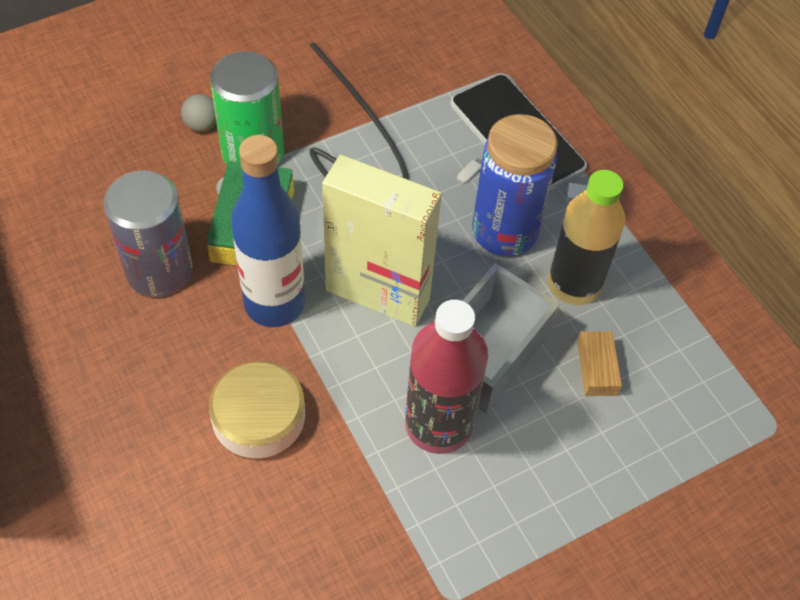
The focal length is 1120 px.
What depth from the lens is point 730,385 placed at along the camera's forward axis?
1068mm

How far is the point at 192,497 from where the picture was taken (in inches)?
38.93

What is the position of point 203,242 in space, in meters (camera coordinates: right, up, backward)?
(-0.198, 0.058, -1.133)

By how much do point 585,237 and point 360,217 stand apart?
206 millimetres

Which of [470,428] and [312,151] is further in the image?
[312,151]

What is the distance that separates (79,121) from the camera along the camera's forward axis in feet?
3.970

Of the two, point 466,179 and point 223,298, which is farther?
point 466,179

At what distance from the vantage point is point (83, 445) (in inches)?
39.80

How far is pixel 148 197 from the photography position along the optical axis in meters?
1.009

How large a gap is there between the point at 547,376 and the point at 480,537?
17.5 centimetres

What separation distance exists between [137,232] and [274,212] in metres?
0.138

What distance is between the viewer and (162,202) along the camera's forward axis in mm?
1006

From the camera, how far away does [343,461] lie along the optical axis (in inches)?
39.85

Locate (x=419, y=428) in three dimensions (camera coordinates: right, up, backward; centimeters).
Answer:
(1.7, -11.3, -99.1)

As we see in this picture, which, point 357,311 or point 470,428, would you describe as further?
point 357,311

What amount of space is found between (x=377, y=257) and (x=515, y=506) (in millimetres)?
254

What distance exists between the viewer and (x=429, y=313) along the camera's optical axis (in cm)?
109.8

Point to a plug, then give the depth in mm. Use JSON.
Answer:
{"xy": [469, 171], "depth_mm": 1187}
